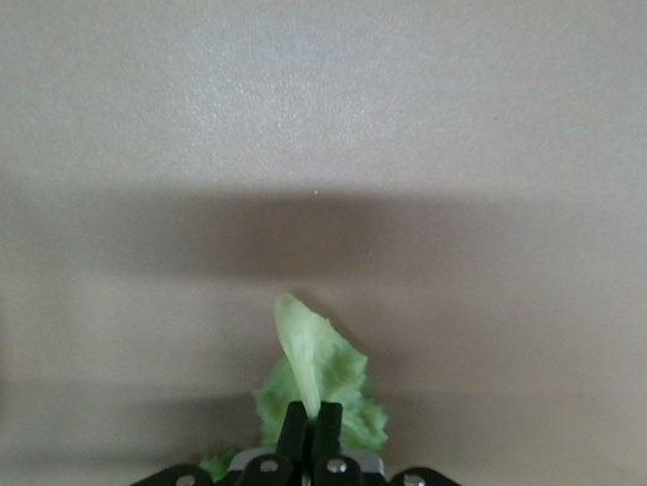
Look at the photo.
Guess how far the green lettuce leaf at (315,370) is from the lens. Use cm.
Answer: 16.5
Estimate the distance from the camera to the spot at pixel (300,31). Use cm.
Answer: 15.5
The spot at pixel (56,342) — depth, in cm?
Answer: 17.0
Tell me the distance from the camera to the spot at pixel (103,12). Use cm.
Answer: 15.4
i need the depth for the spot at pixel (364,338)
Use cm.
Answer: 17.0
